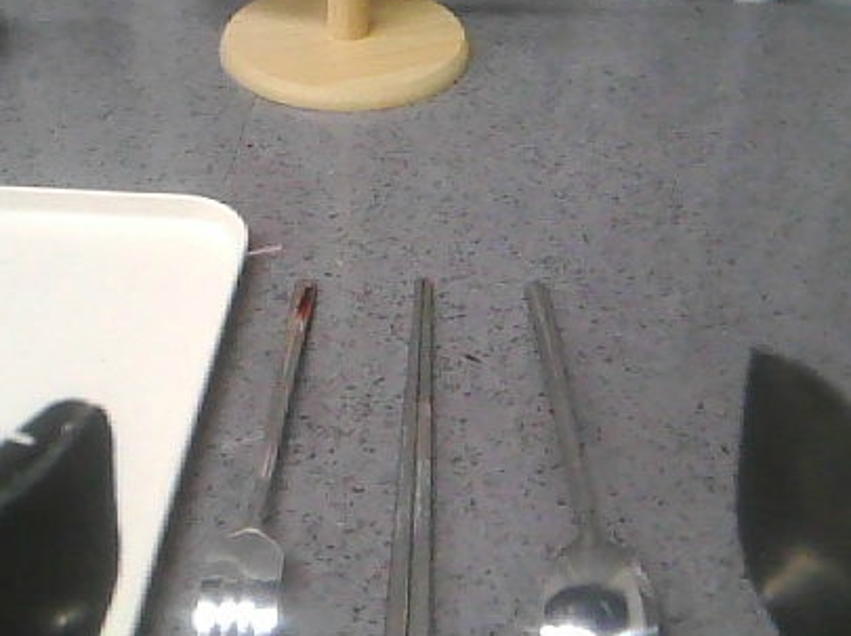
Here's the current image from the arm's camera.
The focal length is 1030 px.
Query: pointing at the spoon: required horizontal and vertical move
(Unit: millimeters)
Result: right by 54 and down by 166
Query: Along the direction of approach, how far does the spoon lie ahead of the tips in millimeters? Just the number.
Result: 160
